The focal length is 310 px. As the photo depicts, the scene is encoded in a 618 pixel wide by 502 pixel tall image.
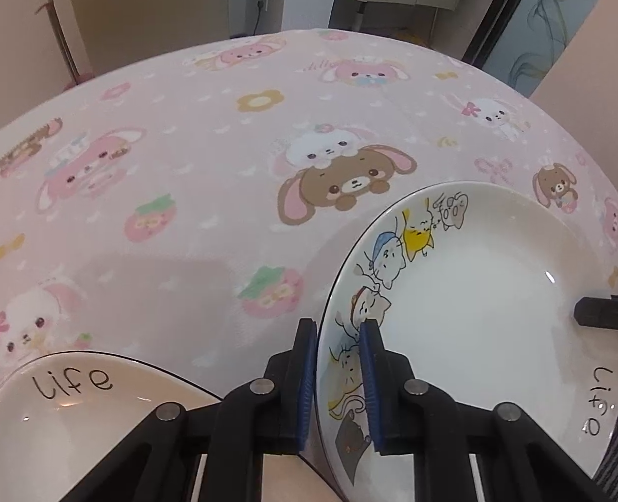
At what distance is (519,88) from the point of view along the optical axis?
135.5cm

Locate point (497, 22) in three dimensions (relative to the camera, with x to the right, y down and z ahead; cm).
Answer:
(109.2, -137.9, 119.8)

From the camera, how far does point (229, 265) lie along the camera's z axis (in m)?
0.15

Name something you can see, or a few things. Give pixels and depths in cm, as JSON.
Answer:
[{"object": "pink cartoon tablecloth", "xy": [186, 165], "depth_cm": 17.6}]

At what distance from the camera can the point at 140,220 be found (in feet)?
0.52

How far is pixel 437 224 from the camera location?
0.502 ft

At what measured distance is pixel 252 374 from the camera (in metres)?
0.13

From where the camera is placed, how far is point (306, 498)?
0.281 feet

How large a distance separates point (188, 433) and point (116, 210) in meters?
0.14

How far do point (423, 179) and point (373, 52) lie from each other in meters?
0.17

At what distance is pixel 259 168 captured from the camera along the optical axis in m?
0.18

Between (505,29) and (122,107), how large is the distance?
6.735 feet

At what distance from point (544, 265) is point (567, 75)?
1.388 feet

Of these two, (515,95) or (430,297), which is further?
(515,95)

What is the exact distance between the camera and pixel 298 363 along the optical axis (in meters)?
0.09

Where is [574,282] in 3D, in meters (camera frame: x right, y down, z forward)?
(0.178, 0.022, 0.150)

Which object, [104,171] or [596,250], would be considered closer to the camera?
[104,171]

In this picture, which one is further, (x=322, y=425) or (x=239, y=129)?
(x=239, y=129)
